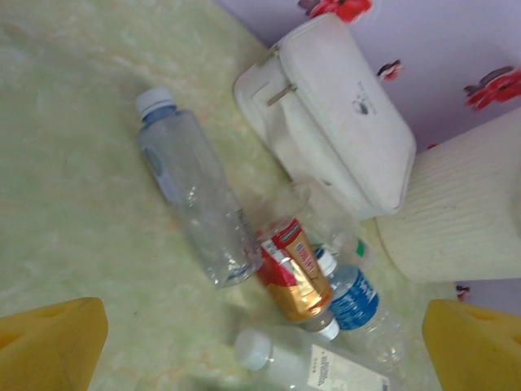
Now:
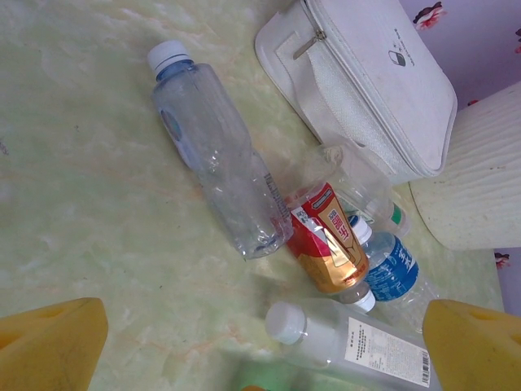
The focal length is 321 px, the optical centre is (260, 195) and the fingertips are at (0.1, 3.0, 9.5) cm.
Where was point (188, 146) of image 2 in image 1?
[168, 181]
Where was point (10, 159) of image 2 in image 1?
[1, 190]
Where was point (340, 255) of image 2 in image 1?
[306, 285]
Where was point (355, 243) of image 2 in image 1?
[320, 274]
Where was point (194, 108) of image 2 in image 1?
[175, 148]
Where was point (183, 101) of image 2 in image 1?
[166, 142]
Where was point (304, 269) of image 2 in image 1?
[273, 298]
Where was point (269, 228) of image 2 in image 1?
[240, 259]
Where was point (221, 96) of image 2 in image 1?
[200, 139]
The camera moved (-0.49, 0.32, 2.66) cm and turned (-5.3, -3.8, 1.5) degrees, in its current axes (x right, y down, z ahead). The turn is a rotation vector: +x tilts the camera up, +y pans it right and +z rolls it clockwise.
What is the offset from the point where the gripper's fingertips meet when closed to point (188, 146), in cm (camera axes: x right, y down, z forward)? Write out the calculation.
Match in image 1: (168, 181)
Lens distortion: small
With the camera's turn undone = (168, 181) rotated by (5.3, 3.8, -1.5) degrees = (189, 154)
Disparity in y = 154 - 146 = 8 px, too small to triangulate
Depth by eye ≈ 23.3 cm
Right of the camera = (x - centre x) × depth / focal length = (188 - 260) × 23.3 / 321 = -5.2 cm
Down from the camera = (y - centre y) × depth / focal length = (146 - 195) × 23.3 / 321 = -3.6 cm
Offset = (right, down, depth) - fingertips = (-5.2, -3.6, 23.3) - (0.1, 3.0, 9.5) = (-5.3, -6.6, 13.8) cm
Would closing now pinch that exact spot? no
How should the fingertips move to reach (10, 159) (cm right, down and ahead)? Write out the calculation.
Match in image 1: (1, 190)
Lens distortion: small
With the camera's turn undone = (1, 190) rotated by (5.3, 3.8, -1.5) degrees = (33, 167)
Disparity in x = 33 - 10 = 23 px
Pixels from centre = 33 - 260 = -227 px
Depth = (focal length × move right - pixels from centre × move ahead) / disparity = (321 × (-0.49) - (-227) × 2.66) / 23 = (-157.29 - (-603.82)) / 23 = 446.53 / 23 = 19.4 cm
Right of the camera ≈ -15.3 cm
Down from the camera ≈ -2.2 cm
Offset = (right, down, depth) - fingertips = (-15.3, -2.2, 19.4) - (0.1, 3.0, 9.5) = (-15.4, -5.2, 9.9) cm
Would closing now pinch that exact spot? no
